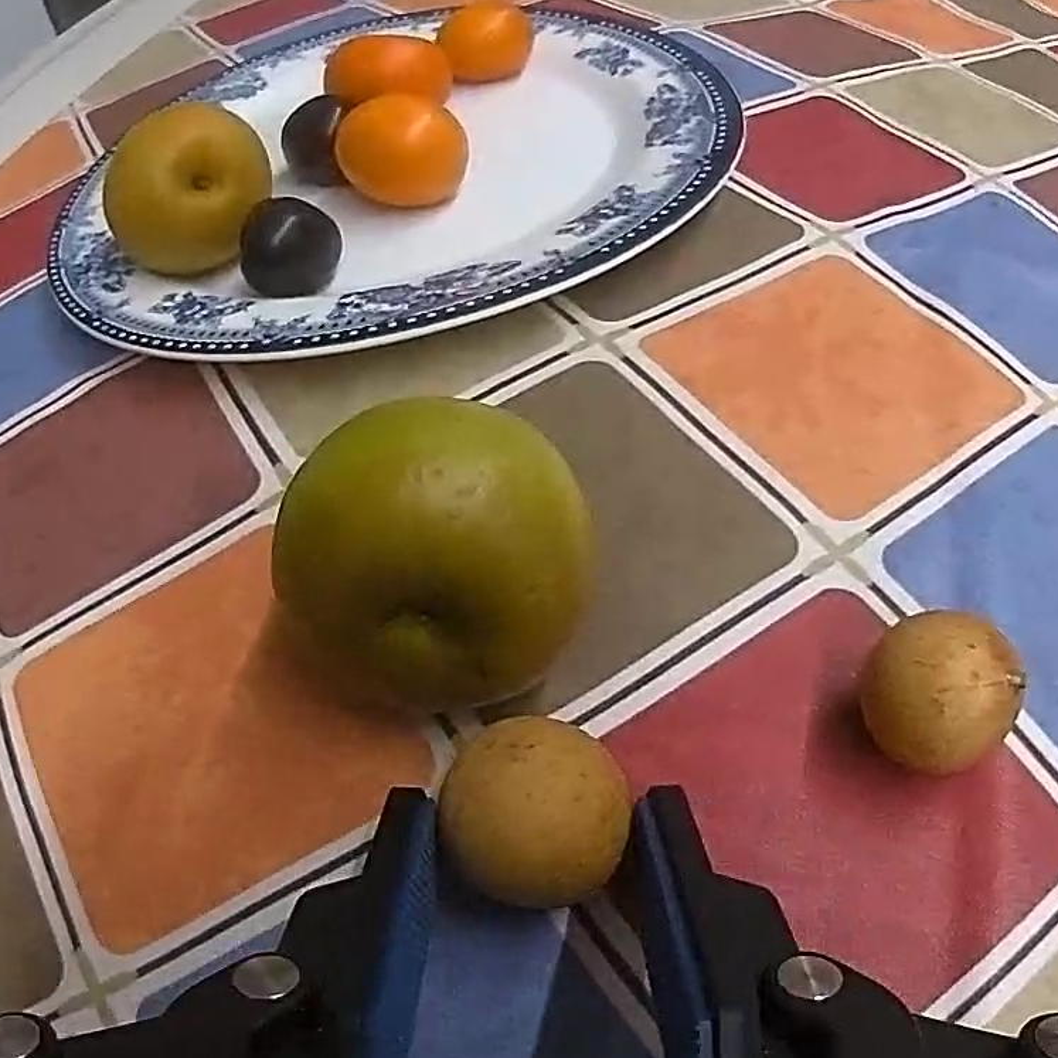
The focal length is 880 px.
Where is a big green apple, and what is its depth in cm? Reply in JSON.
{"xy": [431, 553], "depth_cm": 11.5}
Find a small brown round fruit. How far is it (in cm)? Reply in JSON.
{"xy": [942, 680], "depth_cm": 11.6}
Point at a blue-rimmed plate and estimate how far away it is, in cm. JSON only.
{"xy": [619, 131], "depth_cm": 24.0}
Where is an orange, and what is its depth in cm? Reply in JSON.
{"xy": [398, 149], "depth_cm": 20.9}
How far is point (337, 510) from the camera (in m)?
0.118
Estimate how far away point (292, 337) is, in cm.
18.3
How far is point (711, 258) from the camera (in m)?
0.208
